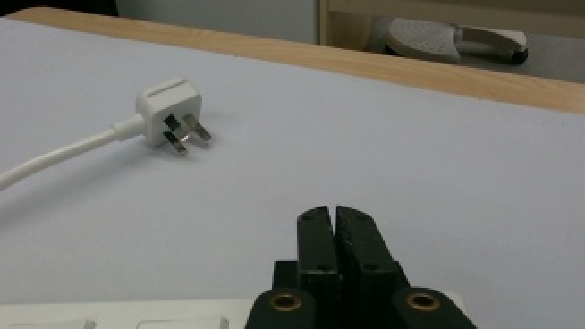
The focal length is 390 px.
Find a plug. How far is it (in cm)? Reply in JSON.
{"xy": [169, 104], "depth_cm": 21.8}
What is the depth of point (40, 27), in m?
0.412
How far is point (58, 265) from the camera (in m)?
0.175
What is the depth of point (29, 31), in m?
0.404
